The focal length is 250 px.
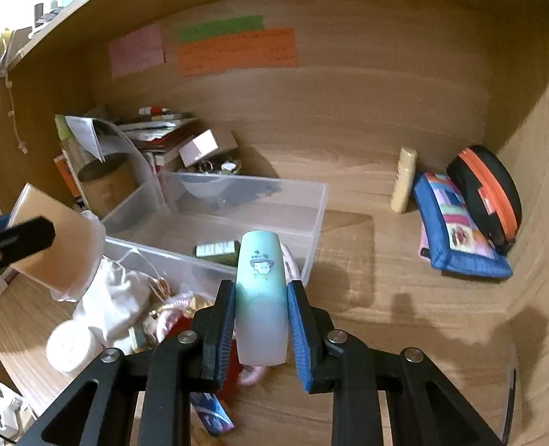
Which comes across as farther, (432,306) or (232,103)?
(232,103)

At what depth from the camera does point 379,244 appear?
0.321 metres

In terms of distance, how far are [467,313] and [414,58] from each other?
341 millimetres

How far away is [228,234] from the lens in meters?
0.354

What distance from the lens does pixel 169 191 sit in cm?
37.9

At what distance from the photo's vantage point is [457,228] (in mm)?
238

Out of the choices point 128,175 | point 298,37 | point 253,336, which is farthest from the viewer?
point 128,175

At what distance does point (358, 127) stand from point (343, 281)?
23.7cm

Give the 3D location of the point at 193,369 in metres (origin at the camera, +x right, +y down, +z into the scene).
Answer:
(-0.024, 0.044, 0.065)

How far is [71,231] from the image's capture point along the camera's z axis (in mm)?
115

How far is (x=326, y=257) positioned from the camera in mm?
309

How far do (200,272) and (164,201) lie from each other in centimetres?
20.4

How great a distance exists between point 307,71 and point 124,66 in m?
0.364

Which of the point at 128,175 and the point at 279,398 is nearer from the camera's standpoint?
the point at 279,398

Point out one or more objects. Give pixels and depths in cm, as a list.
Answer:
- pale teal tube [262,298]: 11.0 cm

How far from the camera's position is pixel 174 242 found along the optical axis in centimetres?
34.5

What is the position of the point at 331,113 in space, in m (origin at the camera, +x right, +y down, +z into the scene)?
(0.090, -0.168, 0.362)

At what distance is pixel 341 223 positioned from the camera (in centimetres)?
36.1
